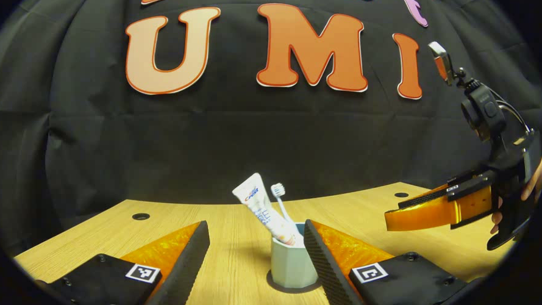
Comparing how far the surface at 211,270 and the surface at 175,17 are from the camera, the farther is the surface at 175,17.
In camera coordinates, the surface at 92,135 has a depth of 42.9 cm.
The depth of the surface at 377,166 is 68.2 cm.
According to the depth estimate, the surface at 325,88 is 54.9 cm from the camera.
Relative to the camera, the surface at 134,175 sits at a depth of 50.9 cm.
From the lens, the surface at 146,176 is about 52.0 cm away.
